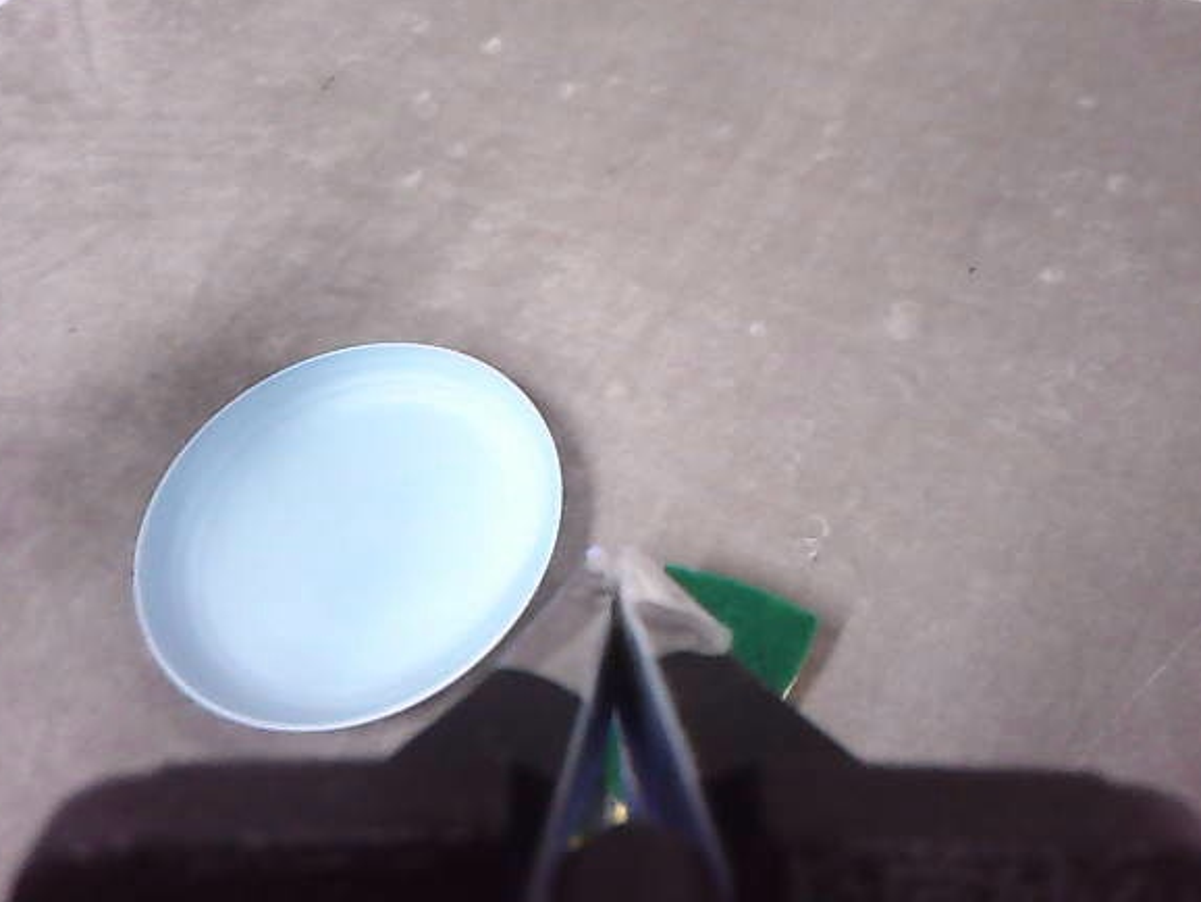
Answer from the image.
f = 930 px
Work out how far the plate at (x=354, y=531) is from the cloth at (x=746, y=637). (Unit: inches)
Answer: ~7.8 in
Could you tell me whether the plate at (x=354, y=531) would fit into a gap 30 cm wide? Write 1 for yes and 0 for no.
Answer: 1
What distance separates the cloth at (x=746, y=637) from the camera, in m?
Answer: ~0.375 m
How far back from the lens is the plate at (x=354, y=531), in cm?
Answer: ~45.3 cm
